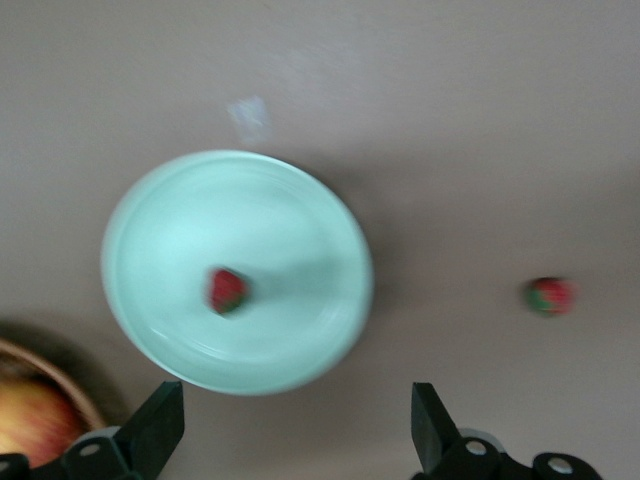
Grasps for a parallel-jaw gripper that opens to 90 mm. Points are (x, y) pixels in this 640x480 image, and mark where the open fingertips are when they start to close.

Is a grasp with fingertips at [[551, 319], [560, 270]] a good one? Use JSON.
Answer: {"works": true}

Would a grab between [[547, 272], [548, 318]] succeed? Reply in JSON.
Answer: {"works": true}

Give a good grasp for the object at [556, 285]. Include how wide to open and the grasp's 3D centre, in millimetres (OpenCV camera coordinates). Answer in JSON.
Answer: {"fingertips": [[540, 331], [553, 257]], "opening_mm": 68, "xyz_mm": [192, 44, 330]}

